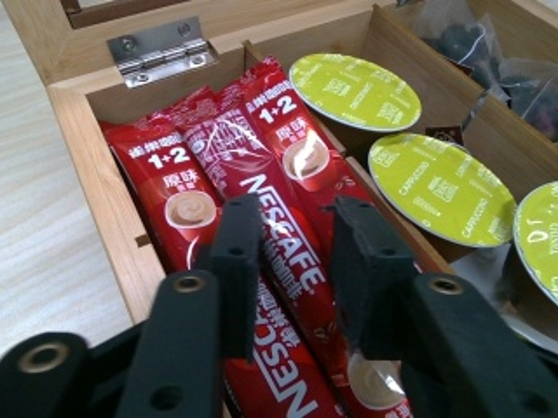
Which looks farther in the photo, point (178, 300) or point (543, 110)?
point (543, 110)

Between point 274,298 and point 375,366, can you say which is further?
point 274,298

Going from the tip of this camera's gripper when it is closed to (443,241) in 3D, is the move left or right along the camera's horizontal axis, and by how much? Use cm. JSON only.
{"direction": "right", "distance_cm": 4.3}

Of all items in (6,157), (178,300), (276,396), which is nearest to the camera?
(178,300)

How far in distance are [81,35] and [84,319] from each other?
117mm

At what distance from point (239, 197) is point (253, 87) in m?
0.057

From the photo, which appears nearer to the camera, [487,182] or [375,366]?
[375,366]

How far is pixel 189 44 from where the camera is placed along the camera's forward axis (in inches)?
6.08

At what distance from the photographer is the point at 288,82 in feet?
0.453

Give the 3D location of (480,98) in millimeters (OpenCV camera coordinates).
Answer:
(80, -44, 153)

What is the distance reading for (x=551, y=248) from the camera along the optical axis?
10.8 cm

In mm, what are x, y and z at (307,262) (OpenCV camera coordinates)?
(7, 13, 93)

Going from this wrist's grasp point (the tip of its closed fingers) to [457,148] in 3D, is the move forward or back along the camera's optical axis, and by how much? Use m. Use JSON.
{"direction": "forward", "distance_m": 0.032}

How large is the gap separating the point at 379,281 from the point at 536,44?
0.612 ft

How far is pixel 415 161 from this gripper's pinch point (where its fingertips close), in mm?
51

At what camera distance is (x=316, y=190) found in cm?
11.8

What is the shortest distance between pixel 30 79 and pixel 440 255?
0.271 meters

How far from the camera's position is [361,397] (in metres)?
0.076

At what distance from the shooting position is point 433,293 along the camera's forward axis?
0.209 ft

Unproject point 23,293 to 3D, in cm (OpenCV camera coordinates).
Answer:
(-11.7, 3.9, 16.7)

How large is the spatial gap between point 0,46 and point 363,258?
1.037 ft

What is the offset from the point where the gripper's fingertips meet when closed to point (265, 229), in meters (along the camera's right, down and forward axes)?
(-0.009, -0.002, -0.018)

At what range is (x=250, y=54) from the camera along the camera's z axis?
15.6 cm

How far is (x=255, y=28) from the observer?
0.164m

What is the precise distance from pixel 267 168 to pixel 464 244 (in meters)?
0.062

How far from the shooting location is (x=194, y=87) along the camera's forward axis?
0.510 feet

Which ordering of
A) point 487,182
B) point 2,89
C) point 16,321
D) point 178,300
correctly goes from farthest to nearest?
point 2,89
point 16,321
point 487,182
point 178,300
